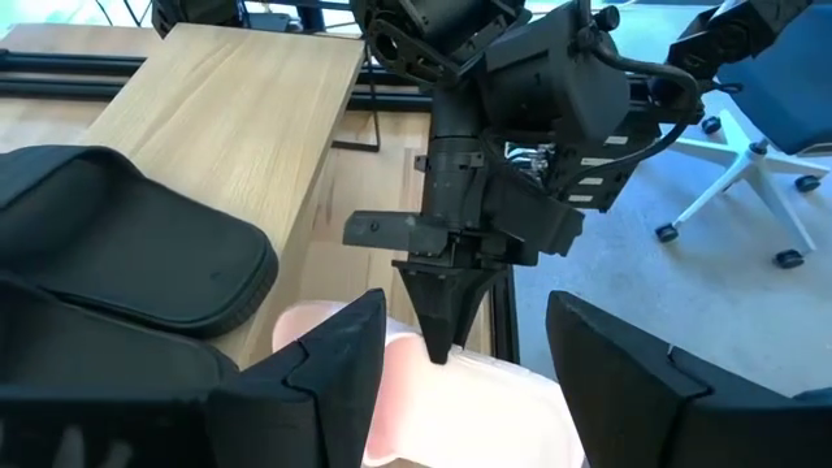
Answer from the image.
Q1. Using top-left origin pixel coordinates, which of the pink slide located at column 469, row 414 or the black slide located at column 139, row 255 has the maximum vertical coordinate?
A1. the pink slide

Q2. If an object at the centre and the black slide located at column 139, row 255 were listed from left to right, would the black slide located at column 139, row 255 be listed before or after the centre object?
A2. before

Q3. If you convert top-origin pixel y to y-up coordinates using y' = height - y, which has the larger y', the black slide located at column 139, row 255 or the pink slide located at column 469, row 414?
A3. the black slide

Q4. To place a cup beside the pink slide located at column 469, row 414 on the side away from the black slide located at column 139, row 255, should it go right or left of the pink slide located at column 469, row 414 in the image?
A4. right

